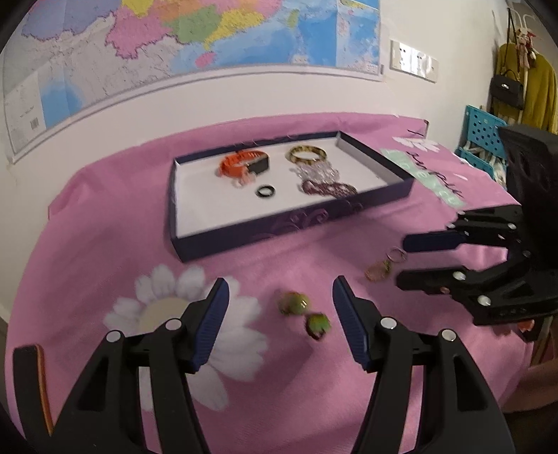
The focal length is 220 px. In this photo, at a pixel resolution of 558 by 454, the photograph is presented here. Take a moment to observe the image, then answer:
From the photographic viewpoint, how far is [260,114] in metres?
0.400

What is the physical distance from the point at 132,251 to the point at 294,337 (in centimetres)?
18.5

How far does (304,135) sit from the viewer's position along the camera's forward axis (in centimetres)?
35.5

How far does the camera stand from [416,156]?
360 millimetres

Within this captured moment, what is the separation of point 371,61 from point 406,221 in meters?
0.434

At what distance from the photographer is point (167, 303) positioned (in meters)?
0.156

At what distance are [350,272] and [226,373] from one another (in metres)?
0.129

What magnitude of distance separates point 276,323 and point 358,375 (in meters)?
0.070

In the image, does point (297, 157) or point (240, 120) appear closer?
point (297, 157)

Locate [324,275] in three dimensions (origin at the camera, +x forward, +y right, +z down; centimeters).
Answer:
(18.1, 3.9, 4.1)

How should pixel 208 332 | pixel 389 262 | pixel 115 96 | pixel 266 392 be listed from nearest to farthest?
pixel 208 332, pixel 266 392, pixel 389 262, pixel 115 96

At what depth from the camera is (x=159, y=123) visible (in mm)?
332

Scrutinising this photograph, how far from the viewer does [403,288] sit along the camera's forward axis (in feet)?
0.457

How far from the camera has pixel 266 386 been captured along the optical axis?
11.3 cm

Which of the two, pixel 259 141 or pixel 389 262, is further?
pixel 259 141

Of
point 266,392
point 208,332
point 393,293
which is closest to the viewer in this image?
point 208,332

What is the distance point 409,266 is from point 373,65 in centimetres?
49.8

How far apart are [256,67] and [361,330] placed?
17.16 inches

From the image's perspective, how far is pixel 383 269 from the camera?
0.597ft

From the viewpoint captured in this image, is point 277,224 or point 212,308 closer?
point 212,308

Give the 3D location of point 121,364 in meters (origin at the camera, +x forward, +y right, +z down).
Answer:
(0.048, -0.053, 0.046)

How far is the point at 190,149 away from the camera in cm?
36.5

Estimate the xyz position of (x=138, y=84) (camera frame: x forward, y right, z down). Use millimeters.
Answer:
(266, -250, -252)
